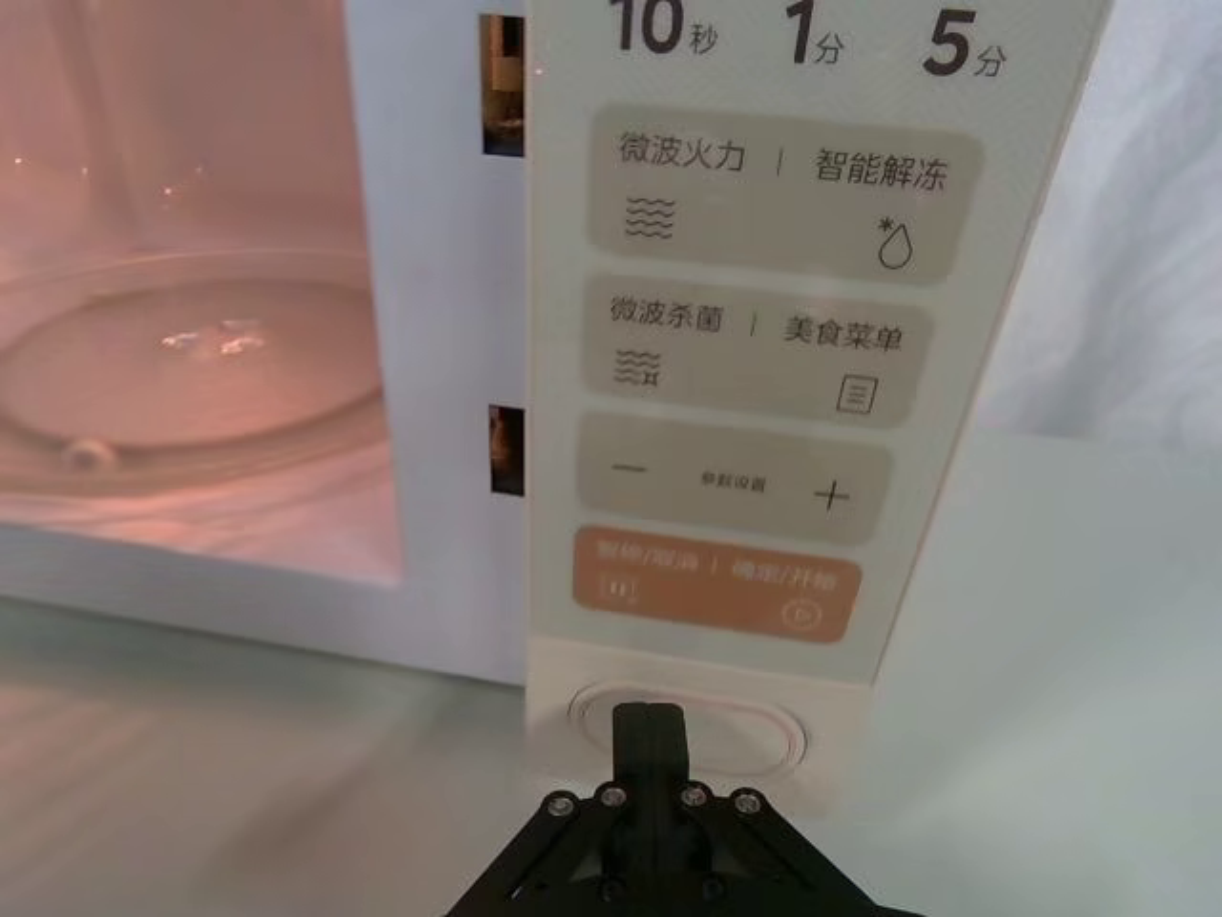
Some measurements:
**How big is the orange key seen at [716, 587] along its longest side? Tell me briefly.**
around 58 mm

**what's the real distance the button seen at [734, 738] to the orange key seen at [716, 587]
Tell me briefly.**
Around 47 mm, point to point.

